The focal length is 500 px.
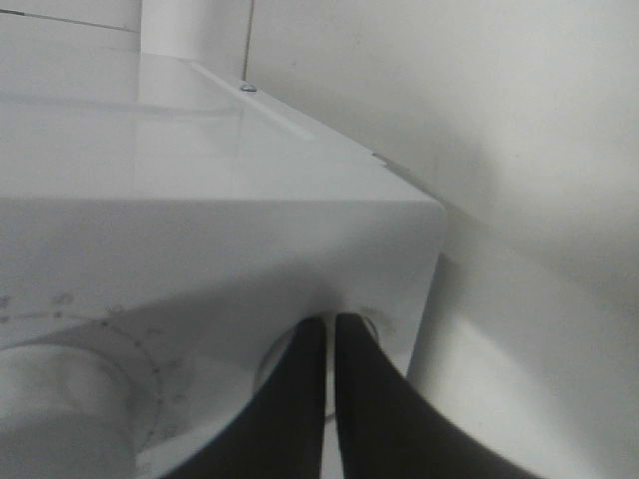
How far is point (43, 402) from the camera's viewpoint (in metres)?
0.082

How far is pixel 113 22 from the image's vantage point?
0.763 metres

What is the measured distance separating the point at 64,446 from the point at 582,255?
0.109 metres

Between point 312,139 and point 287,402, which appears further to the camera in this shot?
point 312,139

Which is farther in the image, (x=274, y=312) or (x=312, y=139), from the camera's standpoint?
(x=312, y=139)

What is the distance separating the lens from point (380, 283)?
0.124 metres

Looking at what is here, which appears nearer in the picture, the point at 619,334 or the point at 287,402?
the point at 287,402

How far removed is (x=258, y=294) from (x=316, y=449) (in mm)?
44

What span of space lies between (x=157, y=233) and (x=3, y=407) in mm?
37

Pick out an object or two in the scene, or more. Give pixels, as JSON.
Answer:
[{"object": "round button", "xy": [330, 374]}]

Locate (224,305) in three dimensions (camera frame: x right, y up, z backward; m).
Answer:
(-0.021, -0.018, -0.107)

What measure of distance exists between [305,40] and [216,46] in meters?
0.182

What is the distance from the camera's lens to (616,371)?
0.104 meters

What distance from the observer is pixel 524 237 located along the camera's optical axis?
0.126m

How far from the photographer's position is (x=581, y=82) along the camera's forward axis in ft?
0.370

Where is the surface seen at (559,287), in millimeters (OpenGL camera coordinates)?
(56, -16, -117)

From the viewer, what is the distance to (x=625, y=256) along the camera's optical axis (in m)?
0.103

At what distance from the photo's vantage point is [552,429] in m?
0.118
